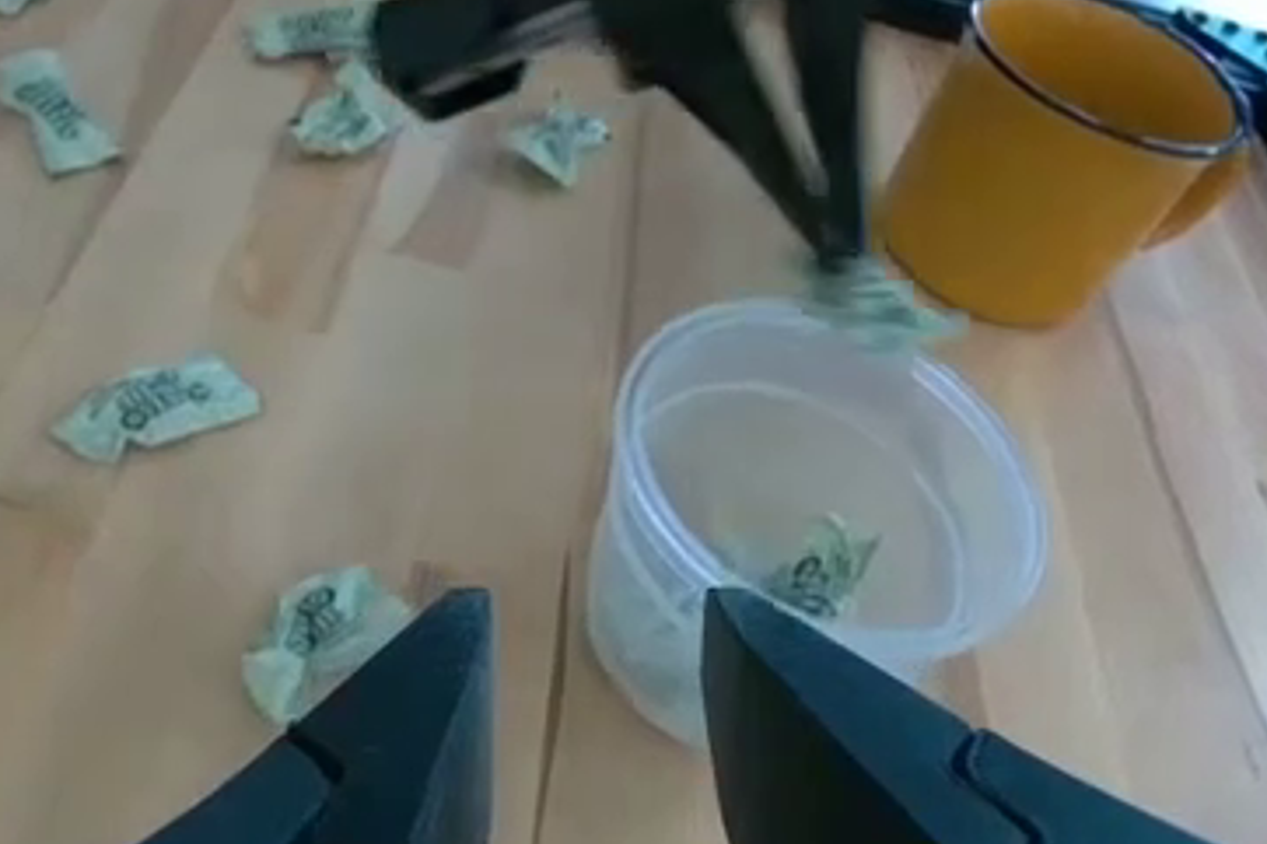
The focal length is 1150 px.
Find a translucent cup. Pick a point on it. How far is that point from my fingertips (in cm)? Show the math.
Where the fingertips would meet: at (625, 648), depth ≈ 10.9 cm
Translucent cup: at (782, 429), depth ≈ 32.2 cm
Ahead = object depth - fingertip depth = 32.2 - 10.9 = 21.3 cm
Right of the fingertips ≈ 6.5 cm
Down from the fingertips ≈ -2.5 cm
Straight-line distance = √(ahead² + right² + down²) = √(21.3² + 6.5² + (-2.5)²) = 22.4 cm
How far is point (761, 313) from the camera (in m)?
0.300
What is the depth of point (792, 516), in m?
0.334
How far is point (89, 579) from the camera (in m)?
0.302
